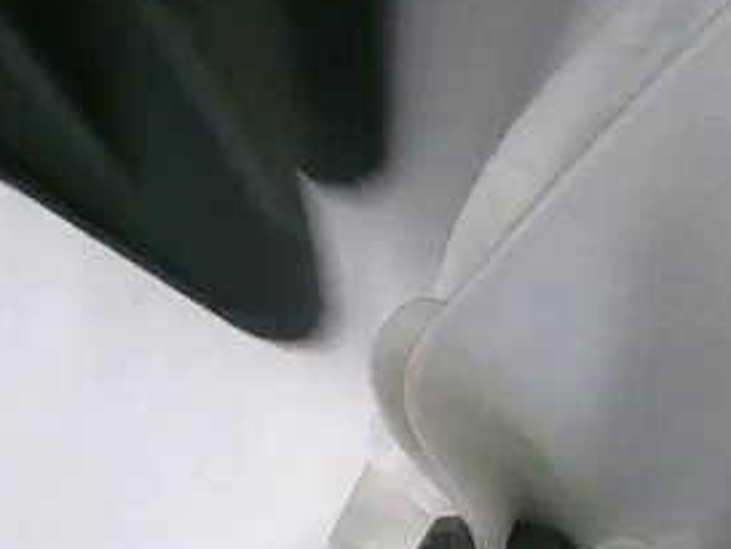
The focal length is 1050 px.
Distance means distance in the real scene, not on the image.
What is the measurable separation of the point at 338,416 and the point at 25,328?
3.22 inches

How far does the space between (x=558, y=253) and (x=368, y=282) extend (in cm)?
4.3

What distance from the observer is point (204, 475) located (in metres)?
0.210

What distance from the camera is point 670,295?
5.65 inches

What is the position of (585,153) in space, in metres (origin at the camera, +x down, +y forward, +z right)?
(-0.017, 0.152, 0.032)

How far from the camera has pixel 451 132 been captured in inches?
6.84

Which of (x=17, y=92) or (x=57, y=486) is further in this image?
(x=57, y=486)

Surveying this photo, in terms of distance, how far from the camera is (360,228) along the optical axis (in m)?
0.185

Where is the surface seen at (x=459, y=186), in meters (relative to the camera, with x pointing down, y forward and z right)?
(-0.014, 0.173, 0.015)

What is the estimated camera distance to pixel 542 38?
164 millimetres

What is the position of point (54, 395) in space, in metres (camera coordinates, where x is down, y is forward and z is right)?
(0.026, 0.232, -0.065)

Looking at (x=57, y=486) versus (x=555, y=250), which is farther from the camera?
(x=57, y=486)

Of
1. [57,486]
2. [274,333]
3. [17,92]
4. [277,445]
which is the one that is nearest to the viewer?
[17,92]

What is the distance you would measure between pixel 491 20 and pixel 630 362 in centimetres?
5.9

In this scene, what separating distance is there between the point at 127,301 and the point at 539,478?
0.340 feet

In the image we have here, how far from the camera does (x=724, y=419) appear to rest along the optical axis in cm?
14.1

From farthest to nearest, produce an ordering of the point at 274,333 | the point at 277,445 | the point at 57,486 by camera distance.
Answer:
the point at 57,486 → the point at 277,445 → the point at 274,333

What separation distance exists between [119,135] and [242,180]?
0.016 meters

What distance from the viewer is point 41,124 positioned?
0.466 feet

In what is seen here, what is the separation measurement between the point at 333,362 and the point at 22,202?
82 millimetres

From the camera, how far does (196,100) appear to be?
0.132 metres

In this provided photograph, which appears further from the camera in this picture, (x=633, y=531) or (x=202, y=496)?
(x=202, y=496)

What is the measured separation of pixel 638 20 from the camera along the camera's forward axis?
154mm
